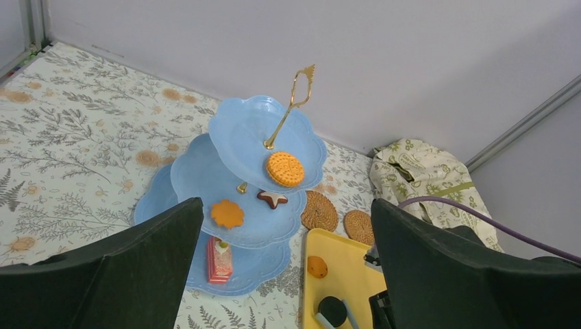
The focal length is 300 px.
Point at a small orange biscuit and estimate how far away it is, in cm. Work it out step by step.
Location: (285, 169)
Edges: (270, 155), (299, 183)
Span in pixels = sqrt((299 - 270)**2 + (183 - 155)**2) = 40 px
Real span ~ 4.7 cm
Distance = focal length * real span / span in pixels = 300 * 4.7 / 40 = 35.2 cm
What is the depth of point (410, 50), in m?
0.68
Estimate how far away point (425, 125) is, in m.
0.84
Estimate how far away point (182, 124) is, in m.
0.61
